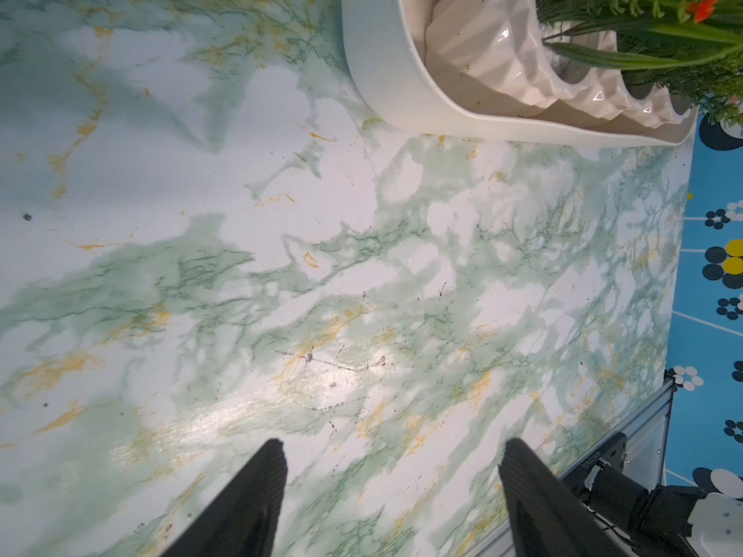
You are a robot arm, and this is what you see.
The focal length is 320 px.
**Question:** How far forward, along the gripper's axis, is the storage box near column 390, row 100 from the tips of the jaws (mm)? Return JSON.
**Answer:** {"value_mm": 144}

